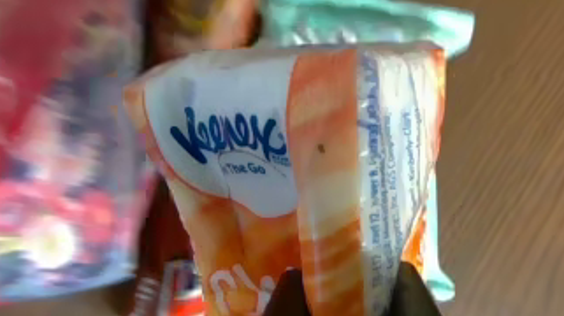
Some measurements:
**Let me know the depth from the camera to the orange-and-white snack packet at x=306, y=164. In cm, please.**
Looks like 7.9 centimeters.

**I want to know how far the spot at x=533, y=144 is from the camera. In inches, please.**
Somewhere near 10.4 inches.

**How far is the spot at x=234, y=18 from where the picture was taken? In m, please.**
It's 0.192 meters away.

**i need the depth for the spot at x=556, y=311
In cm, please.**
I'd say 27.4 centimeters.

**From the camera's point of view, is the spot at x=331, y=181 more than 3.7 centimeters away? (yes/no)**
Yes

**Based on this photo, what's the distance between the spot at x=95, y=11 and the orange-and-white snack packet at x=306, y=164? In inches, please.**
My estimate is 4.1 inches.

